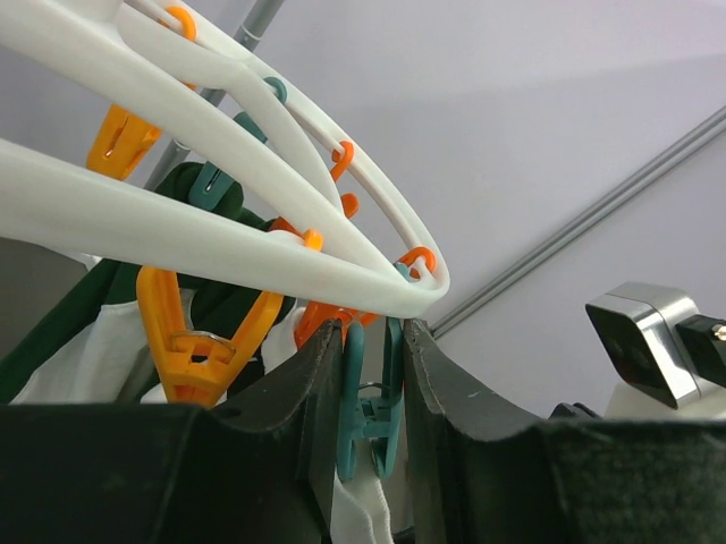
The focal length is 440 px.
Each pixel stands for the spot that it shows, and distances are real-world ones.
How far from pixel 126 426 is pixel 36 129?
704 mm

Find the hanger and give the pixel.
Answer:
(228, 243)

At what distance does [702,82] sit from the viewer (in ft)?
2.442

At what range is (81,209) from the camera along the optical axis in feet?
0.229

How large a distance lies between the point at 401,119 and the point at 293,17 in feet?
0.706

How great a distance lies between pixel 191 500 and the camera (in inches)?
1.44

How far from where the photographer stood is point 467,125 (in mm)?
712

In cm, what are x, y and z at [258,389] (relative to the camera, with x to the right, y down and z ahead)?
(-2.2, 2.3, 8.8)

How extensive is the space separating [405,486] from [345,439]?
0.683m

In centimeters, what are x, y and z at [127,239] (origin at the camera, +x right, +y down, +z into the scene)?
(-4.2, -0.6, 7.7)

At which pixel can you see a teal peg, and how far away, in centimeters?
(365, 425), 14.2 centimeters

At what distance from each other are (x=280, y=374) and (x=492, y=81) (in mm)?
675

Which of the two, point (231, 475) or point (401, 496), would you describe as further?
point (401, 496)

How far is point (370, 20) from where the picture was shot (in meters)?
0.558

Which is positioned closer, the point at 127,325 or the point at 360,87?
the point at 127,325

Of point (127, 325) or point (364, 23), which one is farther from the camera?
point (364, 23)

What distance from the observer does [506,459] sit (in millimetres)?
43

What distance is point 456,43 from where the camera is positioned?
0.604 meters

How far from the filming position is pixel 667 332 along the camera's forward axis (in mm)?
156
